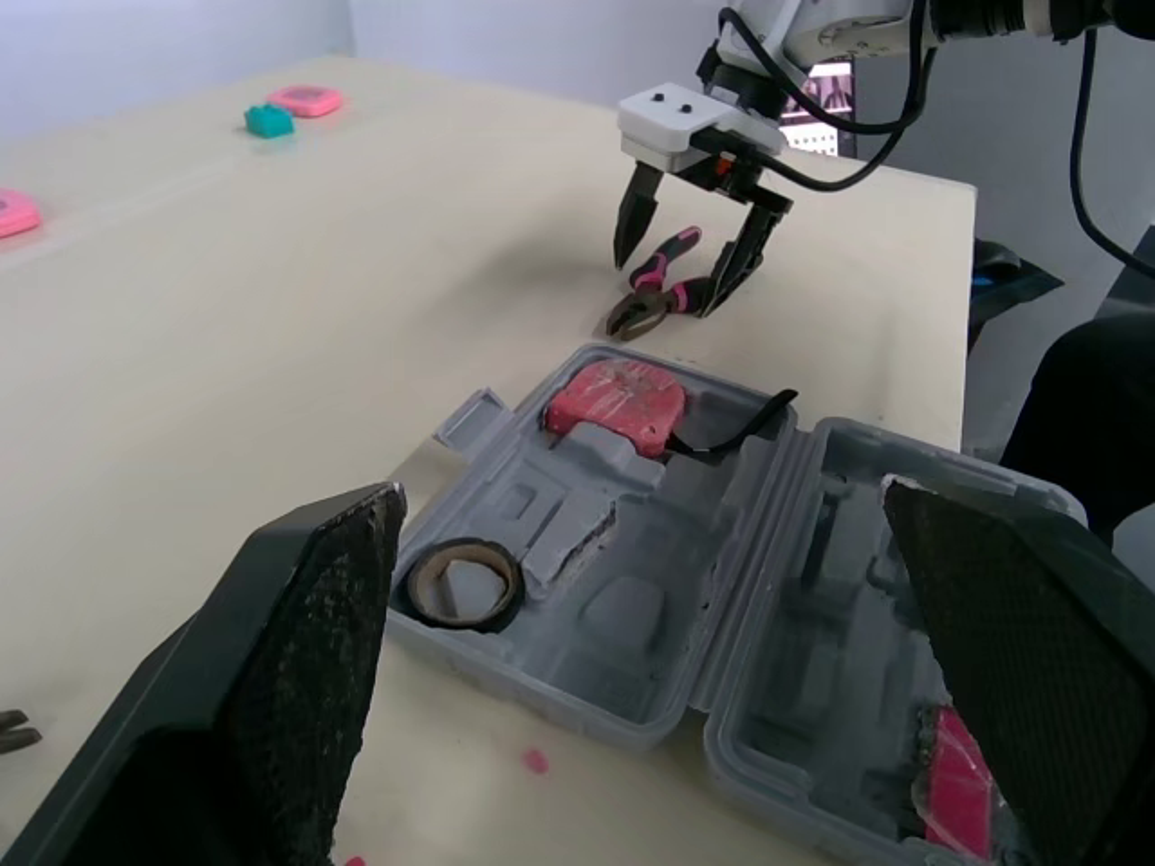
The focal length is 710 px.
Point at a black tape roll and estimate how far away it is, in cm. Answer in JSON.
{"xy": [479, 551], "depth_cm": 28.0}
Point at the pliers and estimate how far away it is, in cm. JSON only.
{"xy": [652, 302], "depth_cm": 43.5}
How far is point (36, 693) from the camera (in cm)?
23.4
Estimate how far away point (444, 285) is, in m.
0.457
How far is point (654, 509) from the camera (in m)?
0.309
